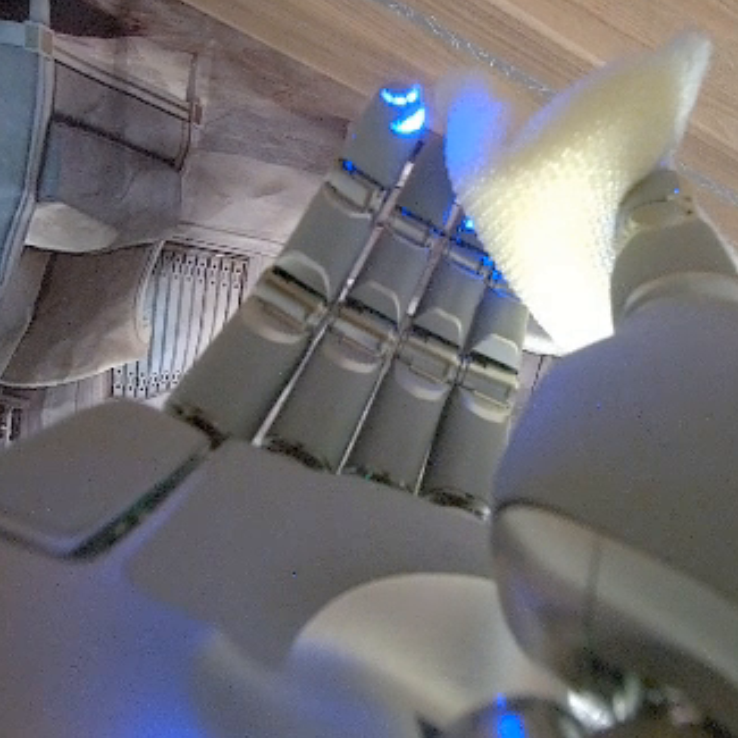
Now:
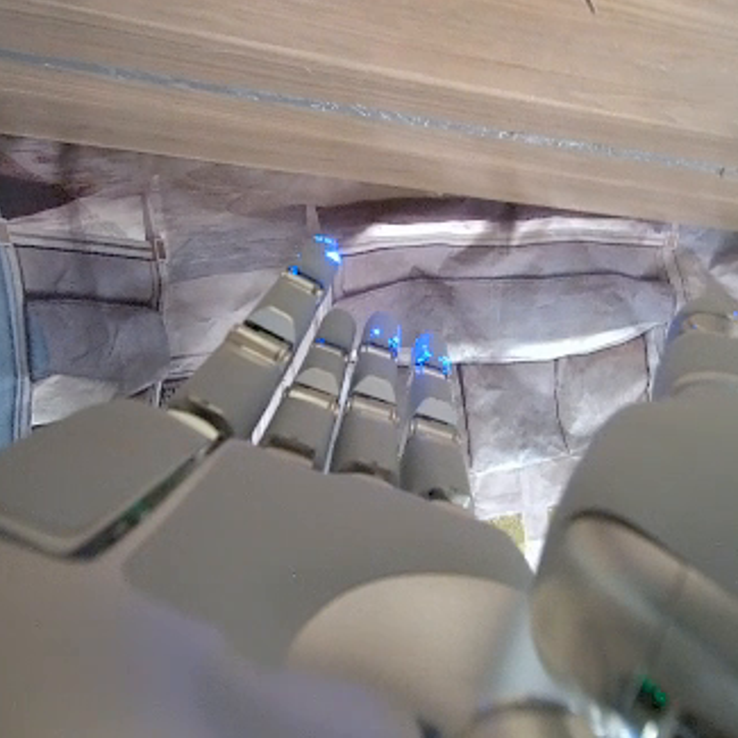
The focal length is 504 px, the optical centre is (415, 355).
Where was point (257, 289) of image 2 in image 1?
[283, 186]
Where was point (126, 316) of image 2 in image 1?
[146, 168]
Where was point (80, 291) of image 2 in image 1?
[107, 129]
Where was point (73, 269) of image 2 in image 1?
[107, 105]
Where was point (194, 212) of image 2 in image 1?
[239, 89]
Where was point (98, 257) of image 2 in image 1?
[134, 101]
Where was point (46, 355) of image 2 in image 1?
[57, 181]
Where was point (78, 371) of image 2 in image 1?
[84, 206]
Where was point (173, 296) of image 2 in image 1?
[198, 163]
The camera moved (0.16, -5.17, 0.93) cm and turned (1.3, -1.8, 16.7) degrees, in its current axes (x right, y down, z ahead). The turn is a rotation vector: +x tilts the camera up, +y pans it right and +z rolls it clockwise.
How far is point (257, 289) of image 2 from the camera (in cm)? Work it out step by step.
Match in image 1: (283, 186)
Lens distortion: small, but non-square pixels can throw off triangulation
Depth ≈ 60.5 cm
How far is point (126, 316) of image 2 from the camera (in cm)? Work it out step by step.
Match in image 1: (146, 168)
Lens distortion: small, but non-square pixels can throw off triangulation
Depth ≈ 60.0 cm
